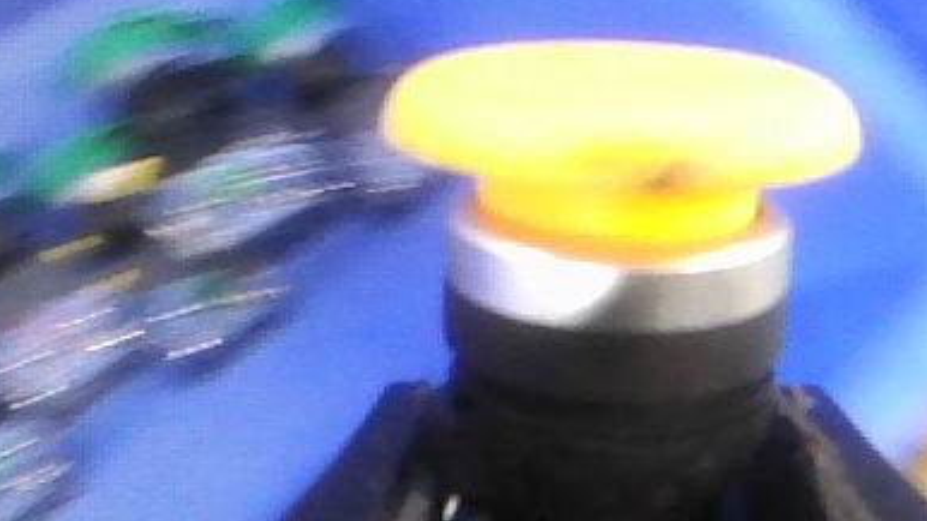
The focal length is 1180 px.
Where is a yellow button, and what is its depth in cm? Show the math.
Location: (632, 145)
Edges: (397, 145), (858, 145)
Size in the image = 858 - 397 = 461 px
Real size ≈ 3.7 cm
Depth = focal length * real size / size in the image = 1180 * 3.7 / 461 = 9.5 cm
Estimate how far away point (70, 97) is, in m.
0.37
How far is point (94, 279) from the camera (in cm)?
32.9
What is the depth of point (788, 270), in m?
0.11
